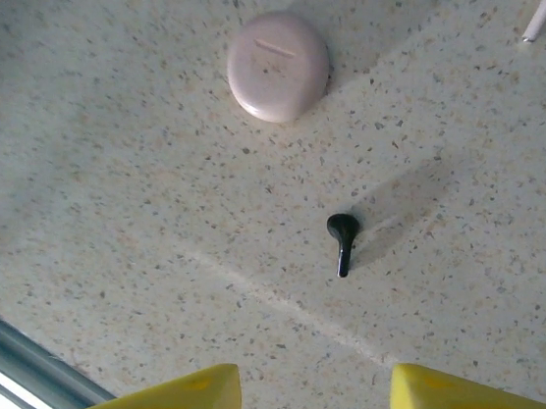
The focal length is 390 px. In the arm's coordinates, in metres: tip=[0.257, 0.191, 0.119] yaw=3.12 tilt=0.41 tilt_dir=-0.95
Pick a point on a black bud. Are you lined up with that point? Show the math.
Black bud: at (342, 239)
Going straight down, the gripper lands at: (367, 276)
Error right in the image ≈ -0.011 m
Error up in the image ≈ 0.020 m
Image right, in the arm's axes = (cos(yaw), sin(yaw)) = (cos(3.12), sin(3.12)) = (-1.000, 0.022)
Image up, in the arm's axes = (-sin(yaw), cos(yaw)) = (-0.022, -1.000)
Move = error right × image right + error up × image up = -0.011 × (-1.000, 0.022) + 0.020 × (-0.022, -1.000) = (0.011, -0.020) m
New position = tip + move = (0.257, 0.191) + (0.011, -0.020) = (0.268, 0.171) m
Length of the move = √(0.011² + (-0.020)²) = 0.023 m
Lined up (within 0.02 m)? 0.023 ≥ 0.02, so no
